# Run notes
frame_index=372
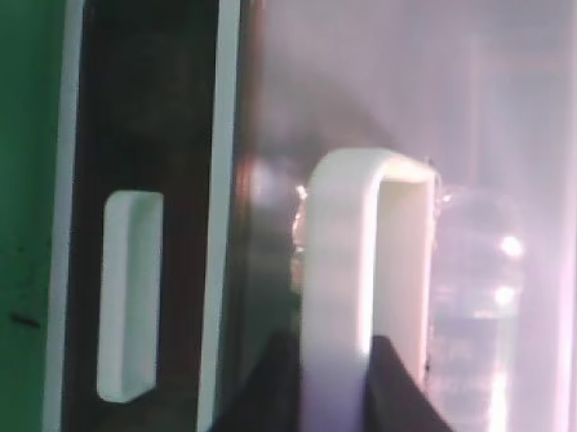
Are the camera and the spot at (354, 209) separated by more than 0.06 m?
yes

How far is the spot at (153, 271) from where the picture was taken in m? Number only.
0.279

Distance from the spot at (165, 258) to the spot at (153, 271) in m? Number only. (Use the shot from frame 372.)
0.008

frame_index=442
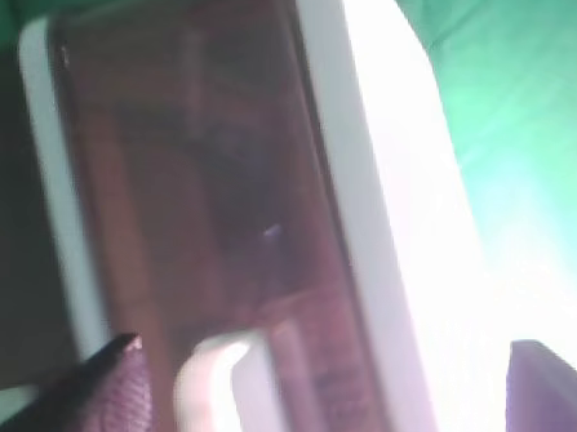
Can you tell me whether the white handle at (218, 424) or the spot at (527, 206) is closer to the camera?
white handle at (218, 424)

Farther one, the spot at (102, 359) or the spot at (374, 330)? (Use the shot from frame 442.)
spot at (374, 330)

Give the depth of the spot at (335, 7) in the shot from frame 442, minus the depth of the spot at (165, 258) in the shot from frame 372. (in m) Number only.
-0.119

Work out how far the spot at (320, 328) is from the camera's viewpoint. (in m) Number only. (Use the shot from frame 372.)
0.103

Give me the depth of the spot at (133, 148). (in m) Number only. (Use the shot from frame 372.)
0.289

